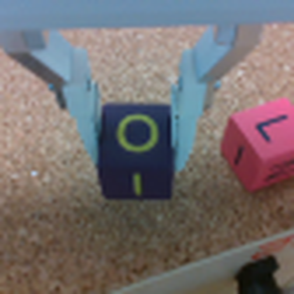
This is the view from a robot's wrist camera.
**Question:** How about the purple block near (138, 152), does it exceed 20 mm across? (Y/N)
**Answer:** Y

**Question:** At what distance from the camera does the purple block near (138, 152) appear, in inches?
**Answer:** approx. 6.9 in

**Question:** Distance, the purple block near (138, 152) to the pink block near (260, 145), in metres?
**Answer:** approx. 0.065 m

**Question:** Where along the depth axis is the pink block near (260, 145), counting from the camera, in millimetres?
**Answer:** approx. 191 mm

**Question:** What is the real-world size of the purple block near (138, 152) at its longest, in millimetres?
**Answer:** approx. 49 mm

